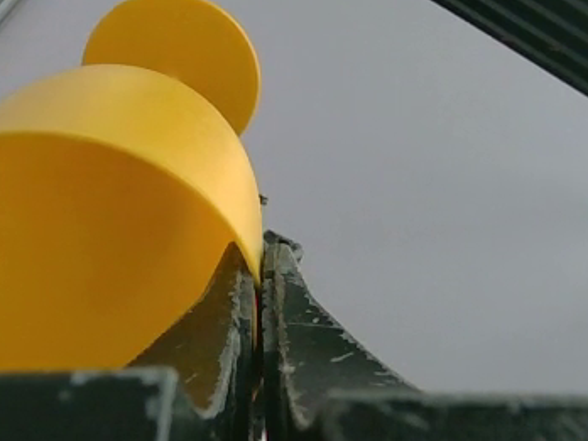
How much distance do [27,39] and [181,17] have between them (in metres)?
0.757

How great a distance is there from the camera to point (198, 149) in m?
0.133

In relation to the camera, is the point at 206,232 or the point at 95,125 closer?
the point at 95,125

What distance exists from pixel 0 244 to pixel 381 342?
2.482ft

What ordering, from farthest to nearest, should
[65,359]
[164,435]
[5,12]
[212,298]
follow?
[5,12] > [65,359] > [212,298] > [164,435]

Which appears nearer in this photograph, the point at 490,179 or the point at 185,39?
the point at 185,39

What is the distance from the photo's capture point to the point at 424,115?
93.6 cm

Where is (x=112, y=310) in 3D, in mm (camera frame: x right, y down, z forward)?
(-49, 24, 179)

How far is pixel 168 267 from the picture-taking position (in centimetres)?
18.5

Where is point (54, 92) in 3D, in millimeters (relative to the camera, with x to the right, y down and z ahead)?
(-49, -26, 132)

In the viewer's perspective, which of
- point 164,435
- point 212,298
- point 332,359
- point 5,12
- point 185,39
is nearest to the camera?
point 164,435

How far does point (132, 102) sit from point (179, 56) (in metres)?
0.134

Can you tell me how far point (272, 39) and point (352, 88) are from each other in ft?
0.441

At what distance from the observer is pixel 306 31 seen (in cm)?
94.1

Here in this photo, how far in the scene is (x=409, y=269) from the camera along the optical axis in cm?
90.0

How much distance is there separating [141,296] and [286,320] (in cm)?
9.4

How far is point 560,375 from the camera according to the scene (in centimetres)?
89.8

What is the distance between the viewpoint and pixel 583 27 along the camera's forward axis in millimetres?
3023

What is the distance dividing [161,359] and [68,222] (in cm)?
10.4

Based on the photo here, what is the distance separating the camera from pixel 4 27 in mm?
909

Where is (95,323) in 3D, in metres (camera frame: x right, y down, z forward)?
(-0.053, 0.027, 0.175)

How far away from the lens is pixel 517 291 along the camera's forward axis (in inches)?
35.82

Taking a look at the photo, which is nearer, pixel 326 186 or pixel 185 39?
pixel 185 39
